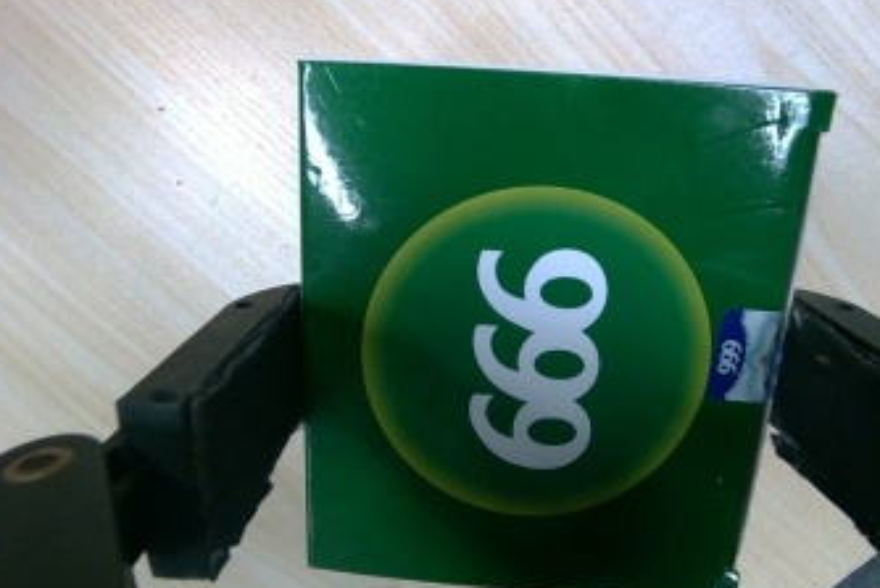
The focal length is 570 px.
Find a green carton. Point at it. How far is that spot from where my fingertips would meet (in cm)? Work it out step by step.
Where the fingertips would meet: at (526, 312), depth ≈ 11.2 cm
Green carton: at (554, 217), depth ≈ 7.2 cm
Forward = object depth - fingertip depth = 7.2 - 11.2 = -4.0 cm
Right of the fingertips ≈ 0.0 cm
Down from the fingertips ≈ -1.4 cm
Straight-line distance = sqrt(forward^2 + right^2 + down^2) = sqrt((-4.0)^2 + 0.0^2 + (-1.4)^2) = 4.2 cm
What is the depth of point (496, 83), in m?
0.068
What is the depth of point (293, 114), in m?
0.155
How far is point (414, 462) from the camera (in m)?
0.081
